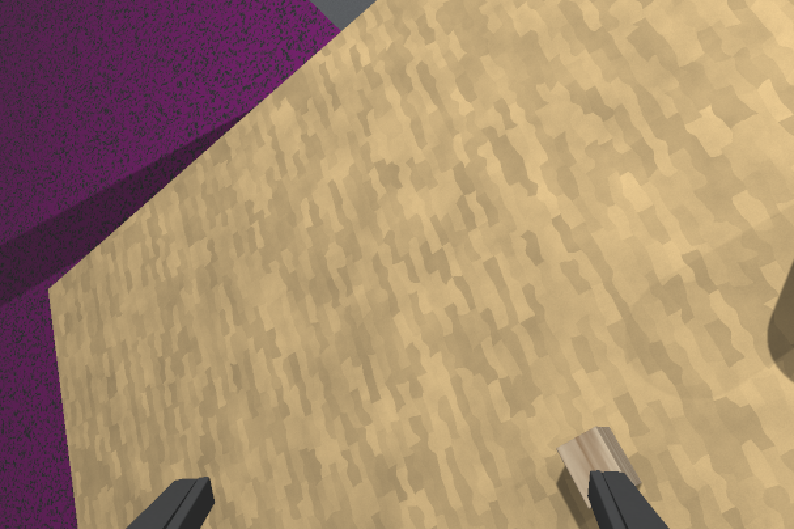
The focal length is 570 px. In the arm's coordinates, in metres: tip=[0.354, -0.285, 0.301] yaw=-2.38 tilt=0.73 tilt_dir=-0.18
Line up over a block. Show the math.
Block: at (594, 456)
Going straight down, the gripper lands at: (640, 450)
Error right in the image ≈ -0.020 m
Error up in the image ≈ -0.003 m
Image right, in the arm's axes = (cos(yaw), sin(yaw)) = (cos(-2.38), sin(-2.38)) = (-0.724, -0.690)
Image up, in the arm's axes = (-sin(yaw), cos(yaw)) = (0.690, -0.724)
Move = error right × image right + error up × image up = -0.020 × (-0.724, -0.690) + (-0.003) × (0.690, -0.724) = (0.012, 0.016) m
Target = tip + move = (0.354, -0.285) + (0.012, 0.016) = (0.366, -0.269) m
Distance to move = √(0.012² + 0.016²) = 0.02000 m
Lined up to begin with (within 0.02 m)? 0.02000 ≥ 0.02, so no
